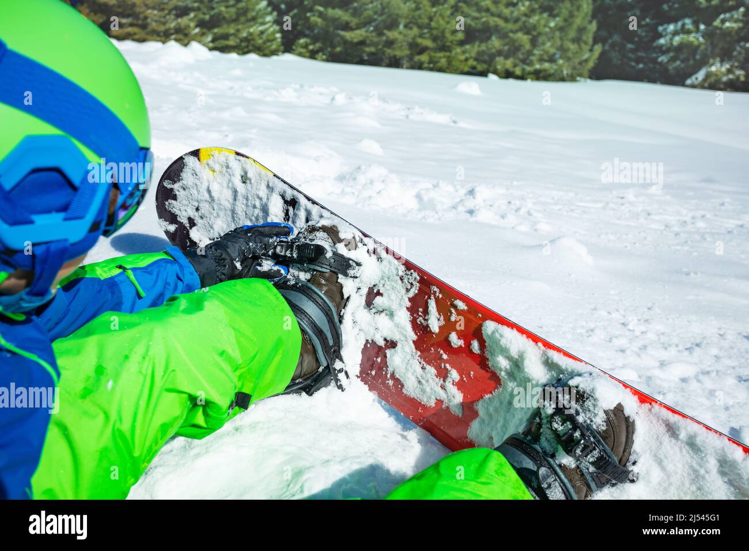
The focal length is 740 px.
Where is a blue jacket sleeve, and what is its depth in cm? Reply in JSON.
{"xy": [118, 289], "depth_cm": 87.3}
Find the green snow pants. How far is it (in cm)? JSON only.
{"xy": [196, 395], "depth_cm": 73.7}
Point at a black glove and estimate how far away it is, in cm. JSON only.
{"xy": [240, 254], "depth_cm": 103.9}
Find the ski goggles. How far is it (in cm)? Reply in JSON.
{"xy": [130, 191], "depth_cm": 65.7}
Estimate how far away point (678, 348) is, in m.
1.027
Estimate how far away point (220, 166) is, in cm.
113.0
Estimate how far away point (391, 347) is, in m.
0.990
